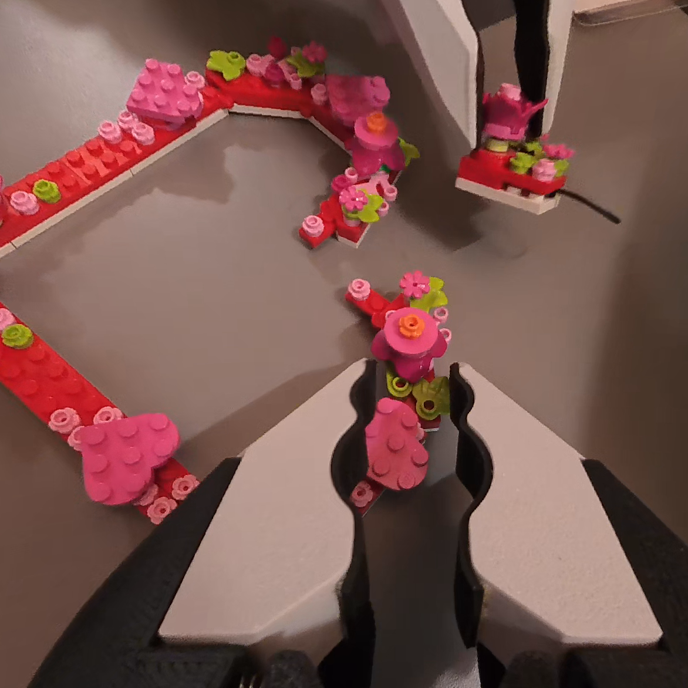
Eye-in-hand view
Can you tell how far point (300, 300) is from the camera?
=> About 18.1 cm from the camera.
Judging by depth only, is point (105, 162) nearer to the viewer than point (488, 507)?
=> No.
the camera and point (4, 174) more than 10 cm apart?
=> Yes.
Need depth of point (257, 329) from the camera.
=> That's 17.5 cm.
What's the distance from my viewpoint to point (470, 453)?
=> 9.8 cm or so.
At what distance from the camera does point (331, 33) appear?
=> Roughly 25.1 cm.
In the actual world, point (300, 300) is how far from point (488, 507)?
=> Best guess: 11.9 cm.
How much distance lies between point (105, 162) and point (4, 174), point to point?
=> Around 3.8 cm, point to point.
